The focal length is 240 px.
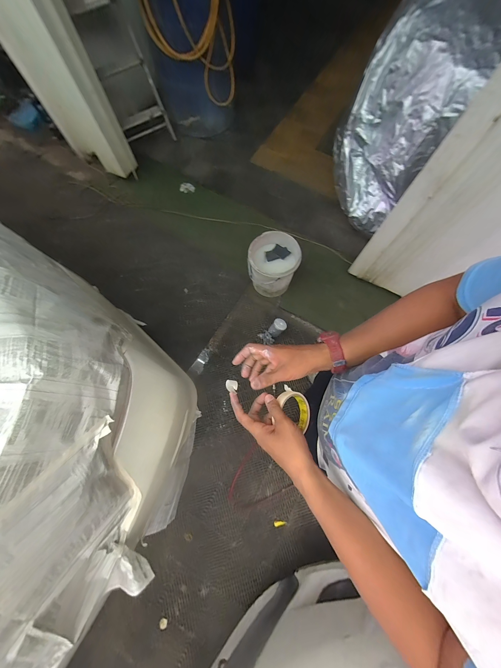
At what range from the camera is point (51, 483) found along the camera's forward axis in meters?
0.42

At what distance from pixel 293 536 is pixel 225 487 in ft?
1.34

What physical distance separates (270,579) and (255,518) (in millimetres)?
263

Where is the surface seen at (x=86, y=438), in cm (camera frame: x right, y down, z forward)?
(-32.7, 20.8, 47.1)

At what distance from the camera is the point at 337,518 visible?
0.34 m

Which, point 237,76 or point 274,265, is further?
point 237,76

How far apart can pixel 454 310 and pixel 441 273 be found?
113.4 centimetres

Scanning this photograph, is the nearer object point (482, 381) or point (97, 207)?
point (482, 381)

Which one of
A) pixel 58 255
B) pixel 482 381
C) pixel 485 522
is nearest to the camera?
pixel 485 522

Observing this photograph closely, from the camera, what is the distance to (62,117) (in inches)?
57.99

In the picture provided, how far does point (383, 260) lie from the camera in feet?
4.34

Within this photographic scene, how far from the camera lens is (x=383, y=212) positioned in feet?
4.38

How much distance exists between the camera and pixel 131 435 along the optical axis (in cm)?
65.2

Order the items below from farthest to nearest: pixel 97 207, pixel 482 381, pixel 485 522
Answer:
1. pixel 97 207
2. pixel 482 381
3. pixel 485 522

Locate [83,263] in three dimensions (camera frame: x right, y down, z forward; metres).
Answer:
(-1.095, -0.466, 1.559)

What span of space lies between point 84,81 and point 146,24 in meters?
0.52

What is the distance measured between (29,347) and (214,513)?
1234 mm

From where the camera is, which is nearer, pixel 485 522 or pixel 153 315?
pixel 485 522

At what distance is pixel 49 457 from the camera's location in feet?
1.36

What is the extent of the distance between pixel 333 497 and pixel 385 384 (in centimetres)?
20.9

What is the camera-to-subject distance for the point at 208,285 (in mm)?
1590

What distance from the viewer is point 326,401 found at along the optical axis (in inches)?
17.96

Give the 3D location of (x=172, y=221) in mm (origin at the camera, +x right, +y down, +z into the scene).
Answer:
(-570, -814, 1721)
